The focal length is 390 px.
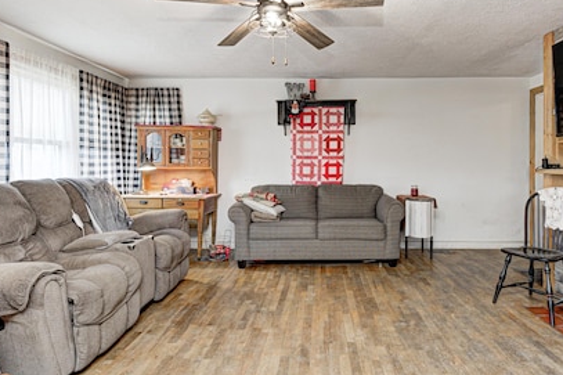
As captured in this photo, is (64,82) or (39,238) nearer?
(39,238)

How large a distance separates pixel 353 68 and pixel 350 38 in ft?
3.90

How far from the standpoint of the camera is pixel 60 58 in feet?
13.9

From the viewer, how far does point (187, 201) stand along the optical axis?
4.75 m

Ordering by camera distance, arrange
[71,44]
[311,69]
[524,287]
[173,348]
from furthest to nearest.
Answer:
[311,69] > [71,44] > [524,287] > [173,348]

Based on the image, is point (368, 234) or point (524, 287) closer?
point (524, 287)

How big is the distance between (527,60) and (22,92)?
17.1 feet

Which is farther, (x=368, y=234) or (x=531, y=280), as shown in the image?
(x=368, y=234)

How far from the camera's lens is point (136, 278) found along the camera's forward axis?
283 centimetres

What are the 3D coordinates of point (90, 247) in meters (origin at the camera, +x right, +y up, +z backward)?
(-1.45, -0.44, -3.16)

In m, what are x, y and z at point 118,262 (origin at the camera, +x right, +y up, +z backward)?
(-1.10, -0.50, -2.79)

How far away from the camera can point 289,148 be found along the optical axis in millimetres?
5389

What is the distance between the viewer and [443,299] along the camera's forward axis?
11.0 feet

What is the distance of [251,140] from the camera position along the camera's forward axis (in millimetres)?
5440

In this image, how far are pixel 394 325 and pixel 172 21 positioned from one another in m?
2.96

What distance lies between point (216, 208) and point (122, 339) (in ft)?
9.21

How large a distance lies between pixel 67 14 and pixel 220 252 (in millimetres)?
2991

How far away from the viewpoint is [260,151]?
5.44 metres

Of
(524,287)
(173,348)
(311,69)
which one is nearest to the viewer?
(173,348)

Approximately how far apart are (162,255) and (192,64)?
2.37 m

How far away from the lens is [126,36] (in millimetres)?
3677

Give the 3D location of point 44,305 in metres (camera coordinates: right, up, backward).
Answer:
(-1.20, -0.59, -2.15)

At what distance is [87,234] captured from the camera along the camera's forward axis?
3562 mm
